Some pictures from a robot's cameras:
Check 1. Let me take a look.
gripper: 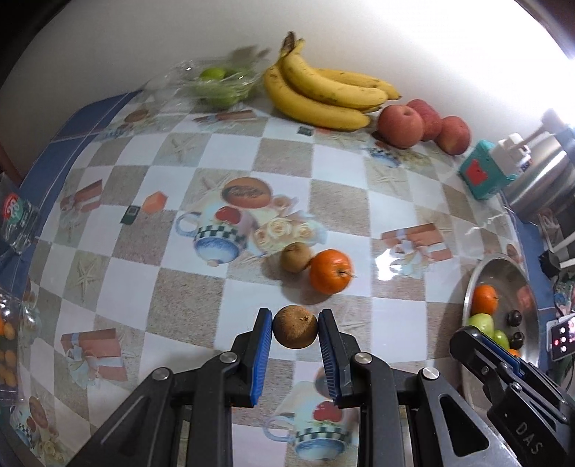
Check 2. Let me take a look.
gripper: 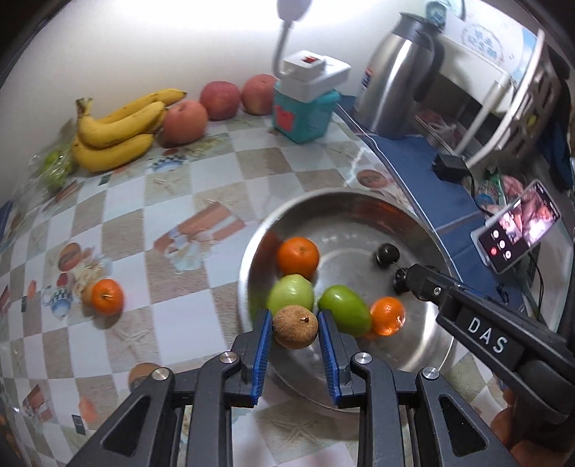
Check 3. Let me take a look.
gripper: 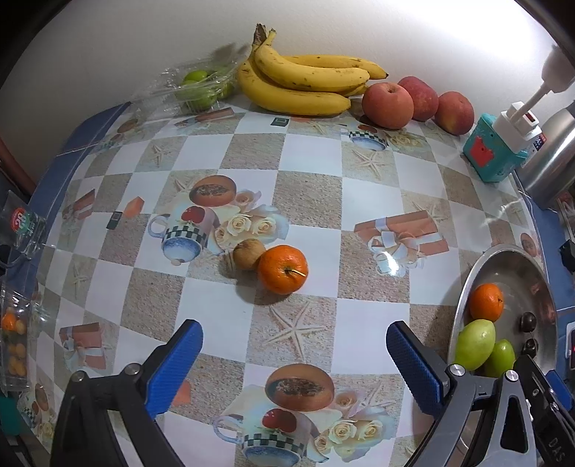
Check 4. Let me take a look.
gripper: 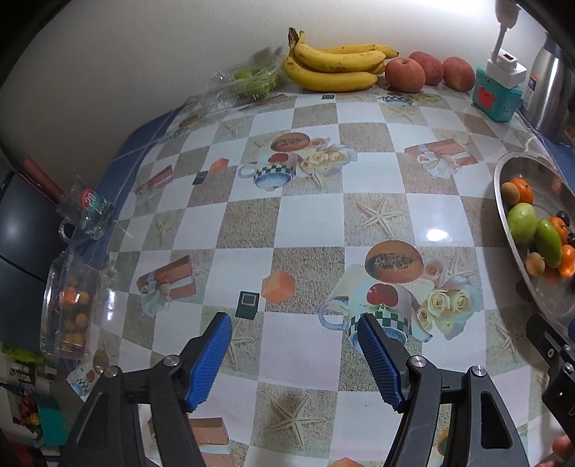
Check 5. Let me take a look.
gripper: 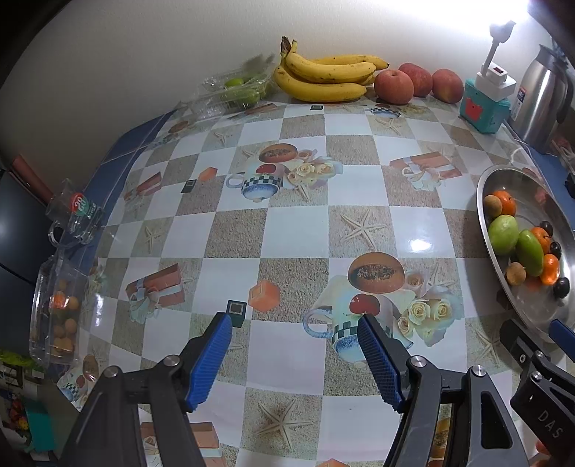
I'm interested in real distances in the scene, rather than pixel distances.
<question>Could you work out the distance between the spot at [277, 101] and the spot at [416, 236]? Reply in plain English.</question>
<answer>The distance from the spot at [277, 101] to the spot at [416, 236] is 14.2 inches.</answer>
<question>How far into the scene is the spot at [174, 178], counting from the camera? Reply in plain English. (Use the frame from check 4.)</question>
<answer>The estimated depth of the spot at [174, 178] from the camera is 12.8 inches.</answer>
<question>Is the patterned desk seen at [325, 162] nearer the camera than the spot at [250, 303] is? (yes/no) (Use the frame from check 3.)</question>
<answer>No.</answer>
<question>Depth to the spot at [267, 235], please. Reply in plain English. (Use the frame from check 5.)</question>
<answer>The spot at [267, 235] is at a depth of 9.3 inches.</answer>
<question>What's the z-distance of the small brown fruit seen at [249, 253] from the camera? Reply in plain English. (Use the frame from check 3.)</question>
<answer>Measured from the camera, the small brown fruit seen at [249, 253] is 6.8 inches away.</answer>
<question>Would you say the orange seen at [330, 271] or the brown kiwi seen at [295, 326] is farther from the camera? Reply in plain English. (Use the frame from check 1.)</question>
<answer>Measured from the camera, the farther of the orange seen at [330, 271] and the brown kiwi seen at [295, 326] is the orange.</answer>
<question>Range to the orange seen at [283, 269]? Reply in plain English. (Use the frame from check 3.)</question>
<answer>The distance from the camera to the orange seen at [283, 269] is 6.2 inches.</answer>
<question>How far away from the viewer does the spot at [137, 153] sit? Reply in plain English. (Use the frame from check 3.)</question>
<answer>The distance from the camera to the spot at [137, 153] is 10.5 inches.</answer>
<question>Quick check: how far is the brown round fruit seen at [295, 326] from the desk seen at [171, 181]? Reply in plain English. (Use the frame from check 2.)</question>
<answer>The segment joining the brown round fruit seen at [295, 326] and the desk seen at [171, 181] has a length of 10.0 inches.</answer>
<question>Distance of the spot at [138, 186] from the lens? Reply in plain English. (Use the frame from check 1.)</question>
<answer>The distance from the camera to the spot at [138, 186] is 8.9 inches.</answer>
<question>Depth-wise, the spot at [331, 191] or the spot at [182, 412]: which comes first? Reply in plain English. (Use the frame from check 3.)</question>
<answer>Between the spot at [331, 191] and the spot at [182, 412], the one more in the foreground is the spot at [182, 412].</answer>
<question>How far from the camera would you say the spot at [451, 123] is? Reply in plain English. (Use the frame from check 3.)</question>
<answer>The distance from the camera to the spot at [451, 123] is 10.7 inches.</answer>
